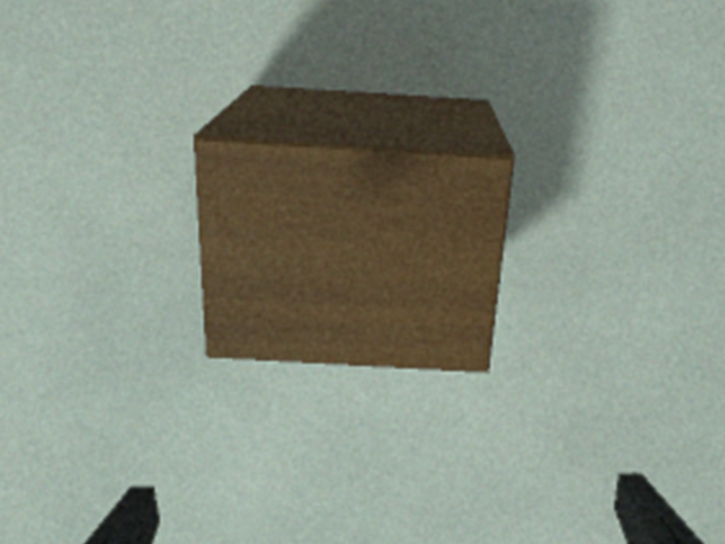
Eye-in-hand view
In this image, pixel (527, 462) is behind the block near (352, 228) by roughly 0.097 m.
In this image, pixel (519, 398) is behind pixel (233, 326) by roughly 0.076 m.
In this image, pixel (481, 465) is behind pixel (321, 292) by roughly 0.093 m.
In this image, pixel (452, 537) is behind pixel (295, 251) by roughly 0.109 m.
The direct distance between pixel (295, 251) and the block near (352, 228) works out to 0.014 m.
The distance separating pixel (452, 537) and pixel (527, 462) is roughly 0.042 m.
